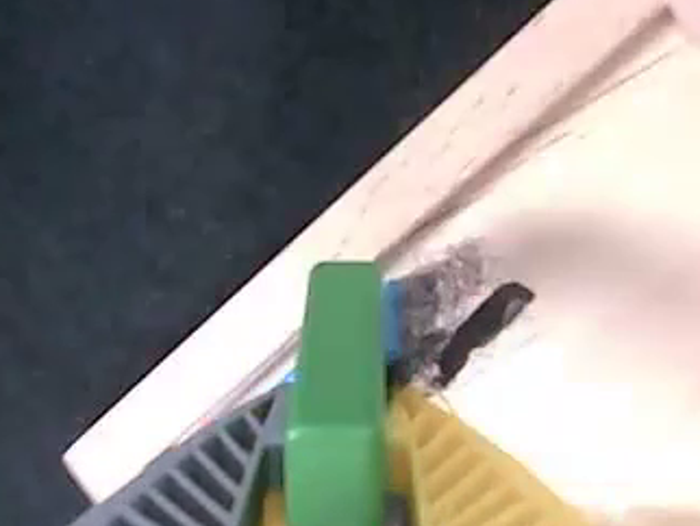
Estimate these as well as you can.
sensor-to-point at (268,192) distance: 14 centimeters
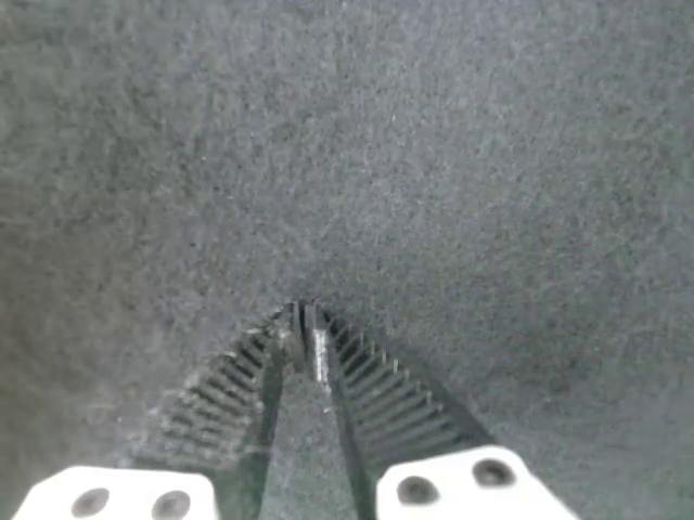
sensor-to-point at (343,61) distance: 10 centimeters
